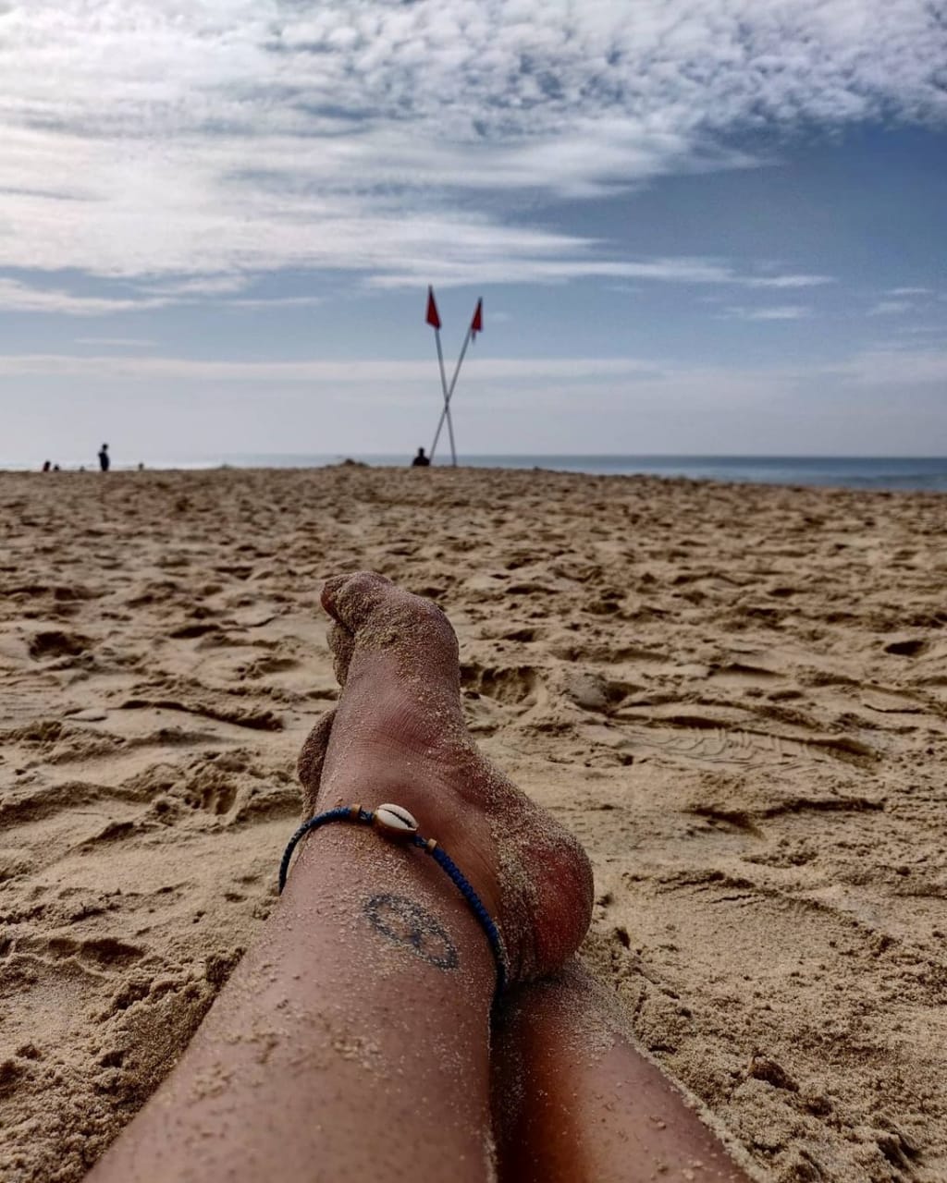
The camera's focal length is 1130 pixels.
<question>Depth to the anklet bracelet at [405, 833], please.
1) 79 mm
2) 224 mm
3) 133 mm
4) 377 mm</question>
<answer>4</answer>
